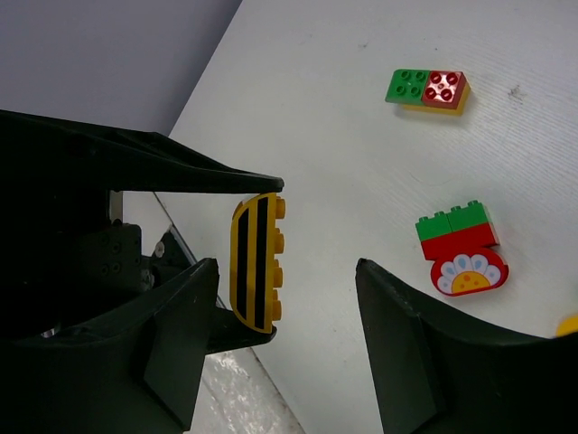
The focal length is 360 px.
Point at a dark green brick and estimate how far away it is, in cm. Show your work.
Location: (406, 89)
Edges: (390, 82), (424, 89)
Span in the image = √((424 − 390)² + (89 − 82)²) = 35 px
True span ≈ 3.8 cm
Distance = focal length × true span ÷ span in the image = 360 × 3.8 ÷ 35 = 39.1 cm
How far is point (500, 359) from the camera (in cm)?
4.7
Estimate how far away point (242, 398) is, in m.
0.501
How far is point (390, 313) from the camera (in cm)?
9.7
